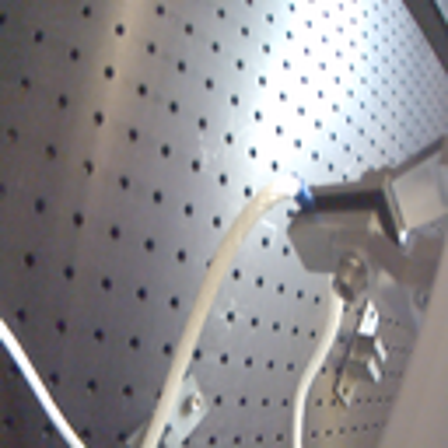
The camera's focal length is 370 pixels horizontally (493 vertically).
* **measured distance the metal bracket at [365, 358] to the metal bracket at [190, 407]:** 202 mm
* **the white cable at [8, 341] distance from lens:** 174 mm
